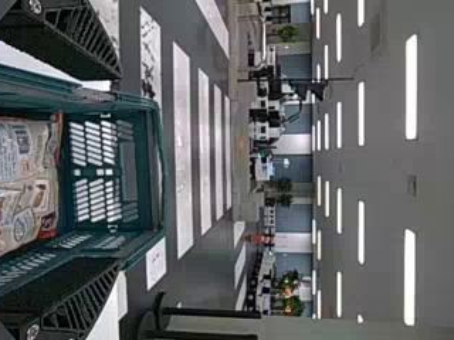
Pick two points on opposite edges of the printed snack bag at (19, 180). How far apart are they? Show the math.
Actual size ~ 14.0 cm
Edge pixels: (18, 246), (21, 119)
Apparent size = sqrt((21 - 18)**2 + (246 - 119)**2) = 127 px
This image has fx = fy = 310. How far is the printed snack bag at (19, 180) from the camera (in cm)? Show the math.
Depth = focal length * actual size / apparent size = 310 * 14.0 / 127 = 34.2 cm
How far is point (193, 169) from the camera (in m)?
3.762
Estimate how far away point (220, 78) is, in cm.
546.3
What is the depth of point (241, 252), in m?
8.140
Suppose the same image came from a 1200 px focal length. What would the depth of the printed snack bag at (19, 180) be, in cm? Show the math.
Depth = focal length * actual size / apparent size = 1200 * 14.0 / 127 = 132.3 cm
